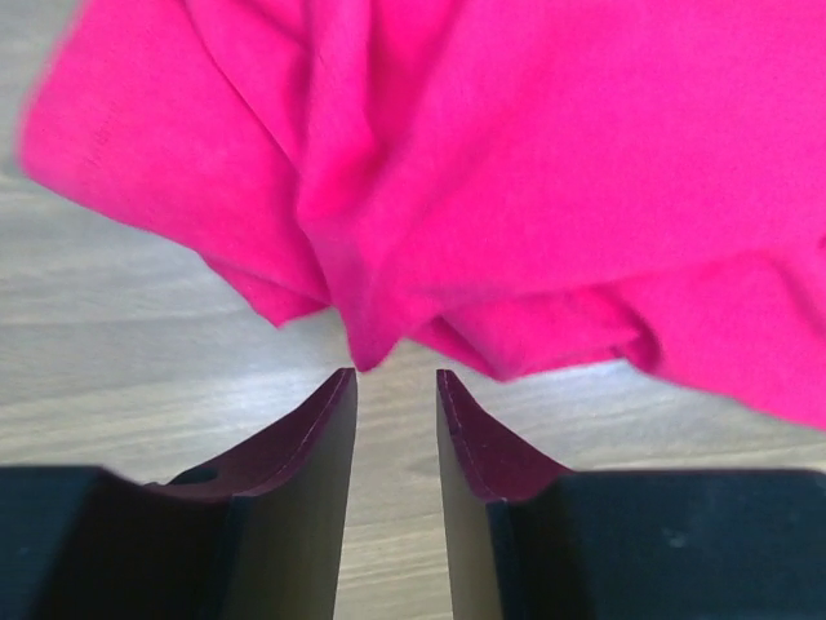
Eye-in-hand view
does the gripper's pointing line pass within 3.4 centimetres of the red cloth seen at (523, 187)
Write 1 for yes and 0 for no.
0
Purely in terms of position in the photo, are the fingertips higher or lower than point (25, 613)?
higher
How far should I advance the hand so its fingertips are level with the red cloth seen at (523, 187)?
approximately 6.0 centimetres
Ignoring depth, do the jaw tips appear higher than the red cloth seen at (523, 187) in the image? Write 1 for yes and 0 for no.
0
